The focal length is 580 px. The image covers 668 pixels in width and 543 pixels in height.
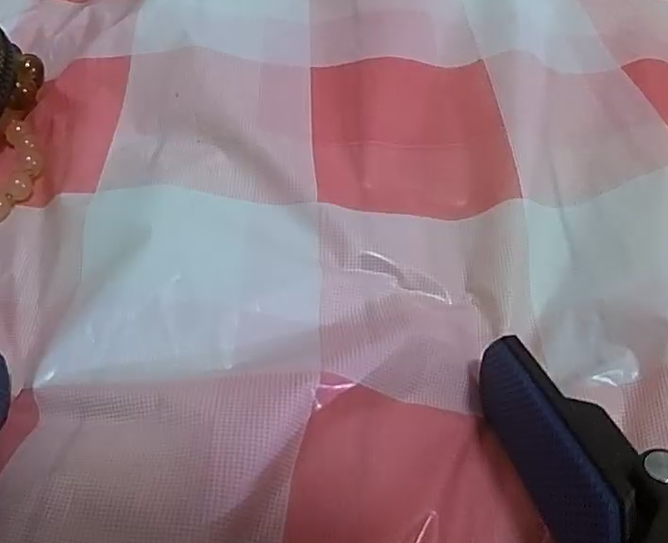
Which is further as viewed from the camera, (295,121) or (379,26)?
(379,26)

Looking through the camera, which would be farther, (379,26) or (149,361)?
(379,26)

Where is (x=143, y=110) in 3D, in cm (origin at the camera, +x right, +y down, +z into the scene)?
(-5.4, -4.5, 15.4)

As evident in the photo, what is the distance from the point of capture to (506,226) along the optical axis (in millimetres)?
140

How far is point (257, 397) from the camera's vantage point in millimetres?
106

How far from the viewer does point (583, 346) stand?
0.394ft

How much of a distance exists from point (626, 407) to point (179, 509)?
90 millimetres

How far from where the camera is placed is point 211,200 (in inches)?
5.40

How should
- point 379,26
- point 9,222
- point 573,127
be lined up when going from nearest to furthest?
point 9,222, point 573,127, point 379,26

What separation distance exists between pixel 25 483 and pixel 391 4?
177 millimetres

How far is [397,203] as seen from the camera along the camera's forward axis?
0.471 ft

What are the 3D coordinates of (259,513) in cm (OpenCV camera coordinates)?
(-1.1, 4.1, 9.2)

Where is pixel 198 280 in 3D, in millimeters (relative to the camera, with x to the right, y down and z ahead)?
(-29, 2, 123)

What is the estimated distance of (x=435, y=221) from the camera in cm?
14.1

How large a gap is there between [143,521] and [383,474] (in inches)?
1.65

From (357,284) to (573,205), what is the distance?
61mm

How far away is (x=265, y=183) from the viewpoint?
142 mm

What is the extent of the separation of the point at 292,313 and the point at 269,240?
20 millimetres

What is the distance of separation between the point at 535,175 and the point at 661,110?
58 mm

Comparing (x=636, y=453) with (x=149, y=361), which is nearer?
(x=636, y=453)

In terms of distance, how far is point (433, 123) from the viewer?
15.8 cm

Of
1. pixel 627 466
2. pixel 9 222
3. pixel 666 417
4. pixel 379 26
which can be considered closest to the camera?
pixel 627 466

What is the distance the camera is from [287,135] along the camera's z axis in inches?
6.01
